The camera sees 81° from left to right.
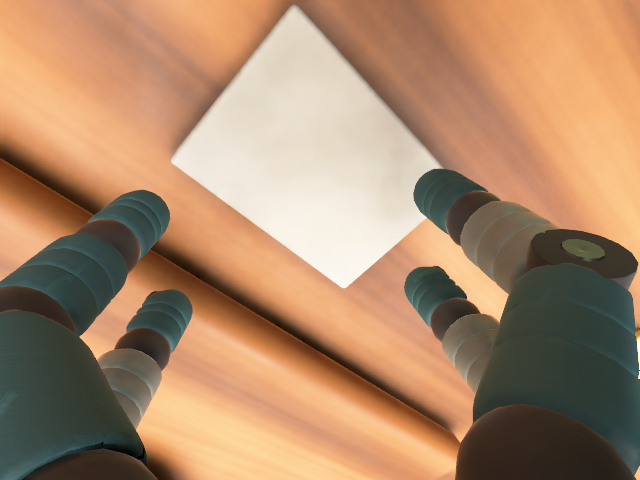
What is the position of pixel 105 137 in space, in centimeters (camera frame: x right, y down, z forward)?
(-7.8, -3.7, 13.8)

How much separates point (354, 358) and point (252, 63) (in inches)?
6.21

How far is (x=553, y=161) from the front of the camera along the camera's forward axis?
16.3cm

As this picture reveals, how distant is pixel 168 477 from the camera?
21.0 cm

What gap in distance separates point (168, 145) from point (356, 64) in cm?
7.5

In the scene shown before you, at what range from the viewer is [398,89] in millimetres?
141

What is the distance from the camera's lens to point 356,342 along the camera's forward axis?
20.6 cm

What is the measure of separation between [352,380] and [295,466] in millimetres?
67

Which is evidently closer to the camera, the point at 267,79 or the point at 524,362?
the point at 524,362

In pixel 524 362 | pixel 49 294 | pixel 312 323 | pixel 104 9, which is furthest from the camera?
pixel 312 323

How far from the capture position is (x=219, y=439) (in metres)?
0.197

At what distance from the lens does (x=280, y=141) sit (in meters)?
0.140

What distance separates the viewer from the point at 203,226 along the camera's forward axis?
0.160 meters

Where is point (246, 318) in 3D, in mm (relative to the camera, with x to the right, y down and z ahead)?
(-33, 35, 170)

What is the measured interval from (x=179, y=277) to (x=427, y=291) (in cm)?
9.8

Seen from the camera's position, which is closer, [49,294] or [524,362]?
[524,362]

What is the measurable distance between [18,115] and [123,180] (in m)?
0.038

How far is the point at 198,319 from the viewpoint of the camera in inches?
6.17

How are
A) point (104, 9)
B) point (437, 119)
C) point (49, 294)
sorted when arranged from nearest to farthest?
point (49, 294) → point (104, 9) → point (437, 119)

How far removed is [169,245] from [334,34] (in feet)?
0.349

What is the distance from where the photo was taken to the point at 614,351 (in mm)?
52

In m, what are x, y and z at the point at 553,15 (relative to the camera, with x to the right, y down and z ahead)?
(0.082, -0.079, 0.133)

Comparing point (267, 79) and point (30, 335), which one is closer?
point (30, 335)
